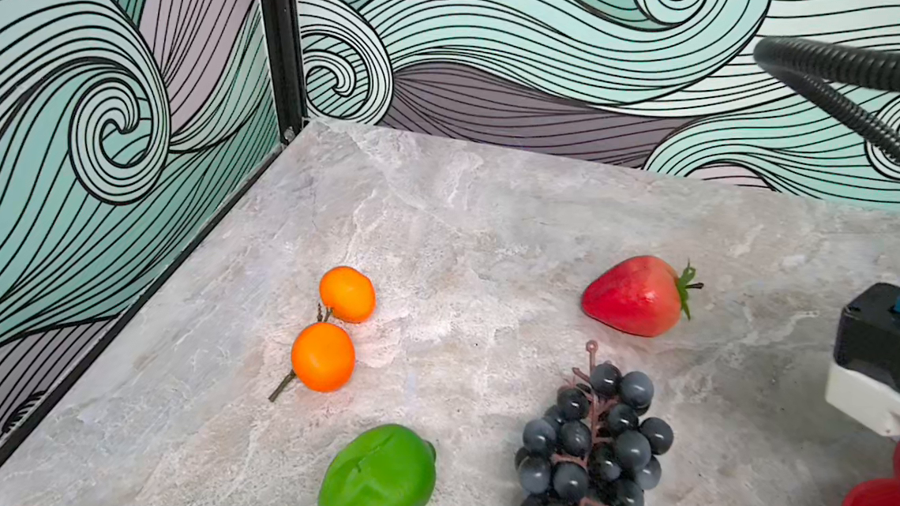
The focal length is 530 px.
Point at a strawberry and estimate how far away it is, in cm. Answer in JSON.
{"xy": [638, 296], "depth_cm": 39.9}
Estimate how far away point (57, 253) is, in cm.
39.2
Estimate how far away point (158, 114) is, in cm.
47.3
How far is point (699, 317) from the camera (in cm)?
44.4
